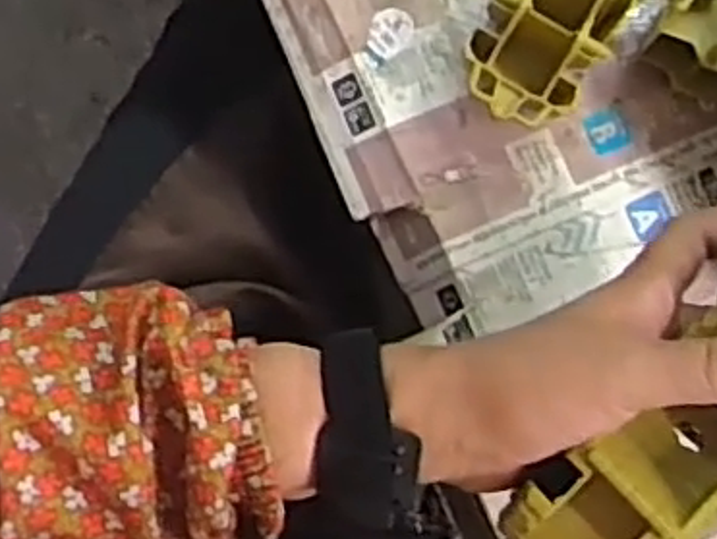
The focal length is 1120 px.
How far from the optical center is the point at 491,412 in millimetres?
378

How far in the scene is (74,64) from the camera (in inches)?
48.02

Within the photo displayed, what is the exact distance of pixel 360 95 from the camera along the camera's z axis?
511 millimetres

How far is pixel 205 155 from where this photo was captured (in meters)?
0.595

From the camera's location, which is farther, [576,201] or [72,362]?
[576,201]

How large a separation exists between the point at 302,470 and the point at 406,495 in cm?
3.7

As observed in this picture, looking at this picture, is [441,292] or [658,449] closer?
[658,449]

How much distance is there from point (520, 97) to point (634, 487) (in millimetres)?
177

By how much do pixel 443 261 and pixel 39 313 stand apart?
18.5 centimetres

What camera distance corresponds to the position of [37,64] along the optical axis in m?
1.212

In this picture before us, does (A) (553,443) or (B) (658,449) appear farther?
(B) (658,449)

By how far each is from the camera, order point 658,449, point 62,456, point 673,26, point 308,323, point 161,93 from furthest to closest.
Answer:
point 161,93 > point 308,323 > point 673,26 > point 658,449 > point 62,456

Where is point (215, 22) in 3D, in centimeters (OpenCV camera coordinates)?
(-8.3, -14.3, 64.4)

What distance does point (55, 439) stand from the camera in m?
0.363

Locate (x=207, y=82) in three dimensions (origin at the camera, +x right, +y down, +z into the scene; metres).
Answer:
(-0.083, -0.103, 0.615)

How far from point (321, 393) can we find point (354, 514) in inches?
2.16

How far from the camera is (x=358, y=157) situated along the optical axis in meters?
0.515

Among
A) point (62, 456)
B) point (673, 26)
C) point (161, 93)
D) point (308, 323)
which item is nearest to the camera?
point (62, 456)

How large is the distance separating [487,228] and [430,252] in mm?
28

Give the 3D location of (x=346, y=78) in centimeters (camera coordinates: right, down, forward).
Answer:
(-0.5, -8.8, 51.4)

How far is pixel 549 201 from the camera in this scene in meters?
0.508

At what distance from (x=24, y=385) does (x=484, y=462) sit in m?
0.157

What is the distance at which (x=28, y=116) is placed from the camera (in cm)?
120.9
